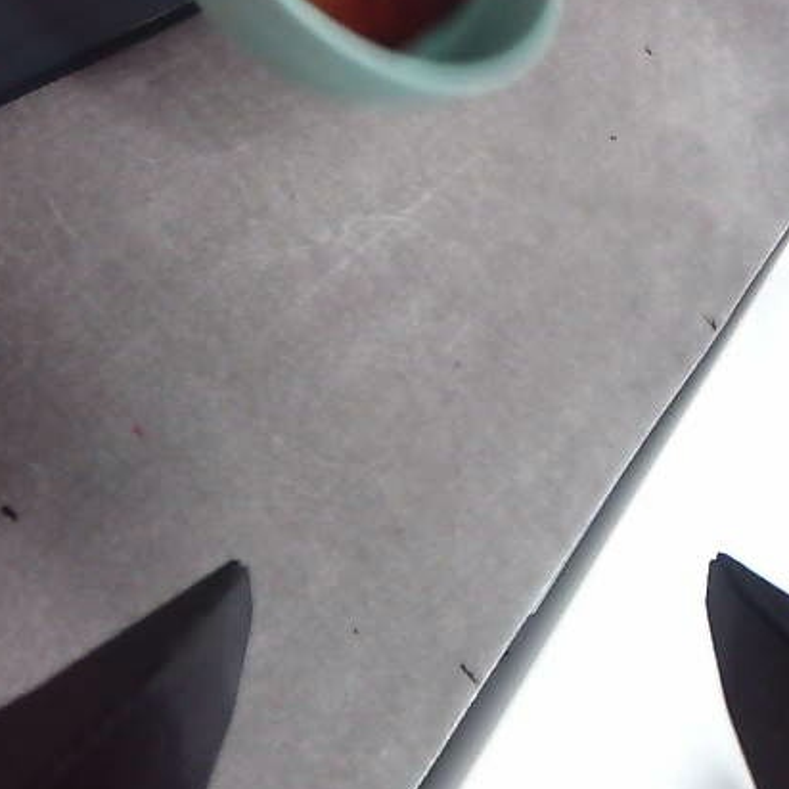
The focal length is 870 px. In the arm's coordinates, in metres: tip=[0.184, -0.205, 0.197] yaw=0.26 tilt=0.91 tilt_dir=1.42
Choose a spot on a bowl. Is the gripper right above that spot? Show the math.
Bowl: at (362, 66)
Spot straight below the gripper: (221, 696)
Gap right in the image ≈ -0.005 m (as if seen from straight overhead; perspective puts the point's pixel right of the landing spot)
Gap up in the image ≈ 0.151 m
Image right, in the arm's axes = (cos(yaw), sin(yaw)) = (cos(0.26), sin(0.26)) = (0.966, 0.257)
Image up, in the arm's axes = (-sin(yaw), cos(yaw)) = (-0.257, 0.966)
Move = gap right × image right + gap up × image up = -0.005 × (0.966, 0.257) + 0.151 × (-0.257, 0.966) = (-0.044, 0.145) m
New position = tip + move = (0.184, -0.205) + (-0.044, 0.145) = (0.140, -0.060) m
Length of the move = √((-0.044)² + 0.145²) = 0.152 m
Lined up (within 0.02 m)? 0.152 ≥ 0.02, so no
